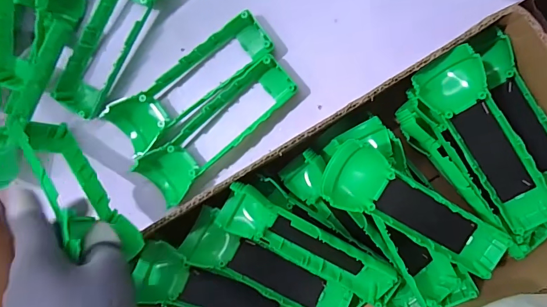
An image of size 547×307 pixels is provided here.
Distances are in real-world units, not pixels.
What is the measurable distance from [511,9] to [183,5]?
277mm

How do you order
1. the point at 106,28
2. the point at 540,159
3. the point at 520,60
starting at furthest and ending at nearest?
the point at 106,28 → the point at 540,159 → the point at 520,60

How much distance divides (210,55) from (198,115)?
5.7cm

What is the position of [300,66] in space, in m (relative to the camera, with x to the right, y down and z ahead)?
(0.026, -0.080, 0.337)

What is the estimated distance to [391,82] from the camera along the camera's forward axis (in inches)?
11.27

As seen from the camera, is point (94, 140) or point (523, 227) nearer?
point (523, 227)

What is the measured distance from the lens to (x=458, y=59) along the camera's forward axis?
0.883 feet

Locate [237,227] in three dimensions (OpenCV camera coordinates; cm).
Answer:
(-3.1, 6.8, 34.8)

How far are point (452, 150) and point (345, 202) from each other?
105mm

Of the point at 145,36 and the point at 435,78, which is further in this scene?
the point at 145,36

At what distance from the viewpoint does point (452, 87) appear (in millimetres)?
278

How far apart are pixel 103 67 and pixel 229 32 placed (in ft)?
0.429

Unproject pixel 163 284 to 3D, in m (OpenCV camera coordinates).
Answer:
(-0.101, 0.123, 0.365)

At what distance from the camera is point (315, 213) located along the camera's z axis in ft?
1.137

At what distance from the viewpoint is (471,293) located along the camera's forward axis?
0.986 feet

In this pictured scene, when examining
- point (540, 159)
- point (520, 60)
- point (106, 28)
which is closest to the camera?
point (520, 60)

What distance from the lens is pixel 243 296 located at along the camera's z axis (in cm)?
37.6

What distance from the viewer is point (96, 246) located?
0.277 m

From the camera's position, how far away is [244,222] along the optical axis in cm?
35.3

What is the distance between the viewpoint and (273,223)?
34.3 cm

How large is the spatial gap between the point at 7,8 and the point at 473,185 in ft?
1.381

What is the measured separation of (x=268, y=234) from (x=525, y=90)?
0.258 metres
